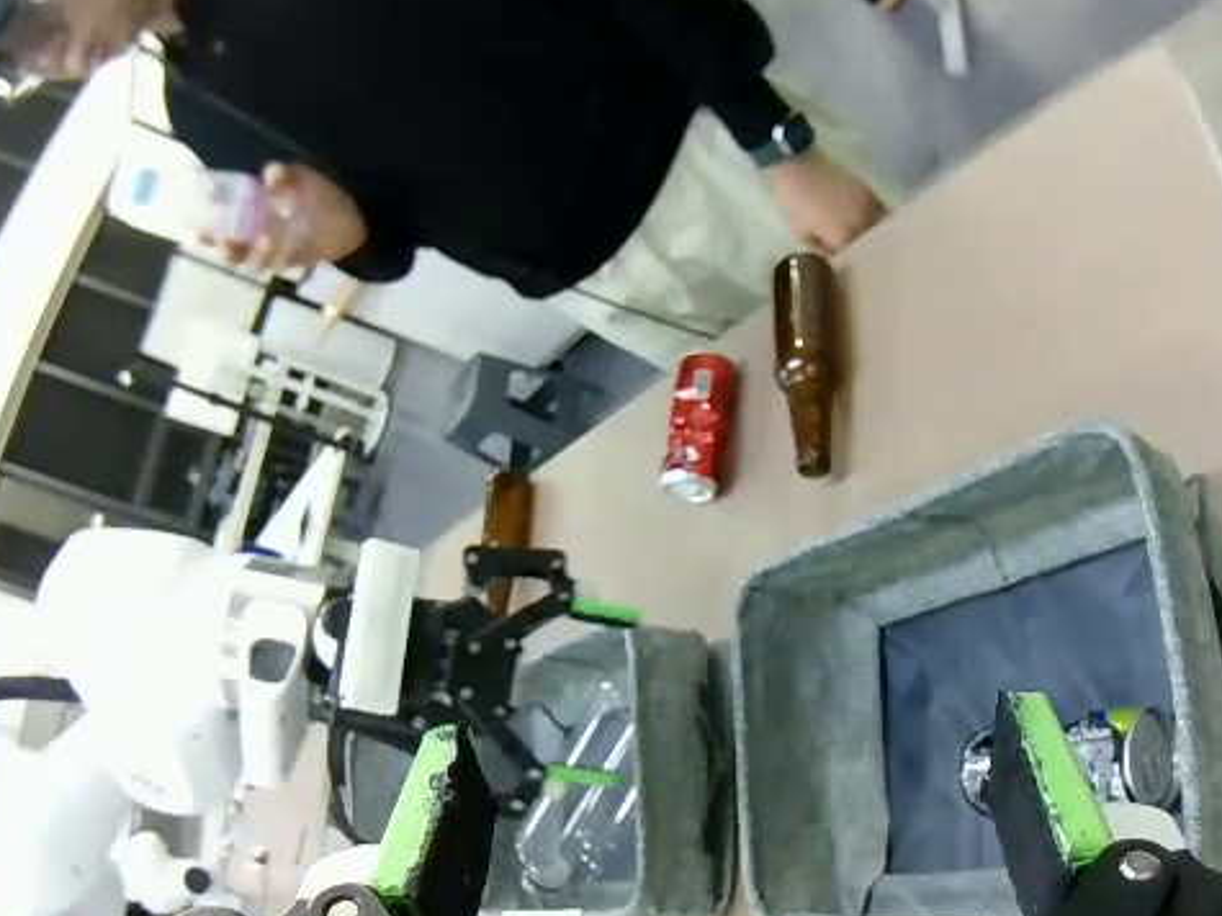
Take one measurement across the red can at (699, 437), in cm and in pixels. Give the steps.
True span ≈ 13.0 cm
Opposite edges: (691, 500), (711, 354)
Span in pixels = √((711 - 691)² + (500 - 354)²) = 147 px
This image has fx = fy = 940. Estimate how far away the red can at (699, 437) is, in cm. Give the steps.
Distance = focal length × true span / span in pixels = 940 × 13.0 / 147 = 83.1 cm
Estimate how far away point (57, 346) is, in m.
4.742
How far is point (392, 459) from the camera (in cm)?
458.3
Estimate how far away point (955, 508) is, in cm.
48.4
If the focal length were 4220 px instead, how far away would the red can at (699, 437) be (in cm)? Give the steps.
Distance = focal length × true span / span in pixels = 4220 × 13.0 / 147 = 373.2 cm
